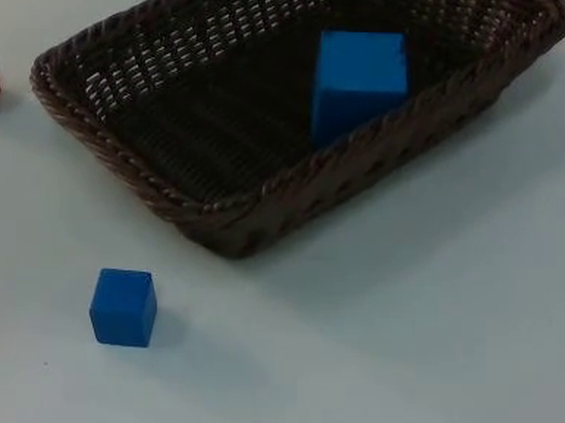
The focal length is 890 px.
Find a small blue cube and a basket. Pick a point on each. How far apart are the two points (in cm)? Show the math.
Small blue cube: pixel (361, 66), depth ≈ 51.8 cm
Basket: pixel (185, 90), depth ≈ 59.7 cm
Gap in the image plane ≈ 10.3 cm
Depth gap = 59.7 − 51.8 = 7.9 cm
Distance = √(gap in the image plane² + depth gap²) = √(10.3² + 7.9²) = 13.0 cm
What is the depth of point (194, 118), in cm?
58.3
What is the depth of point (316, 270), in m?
0.51
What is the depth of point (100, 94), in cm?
56.7
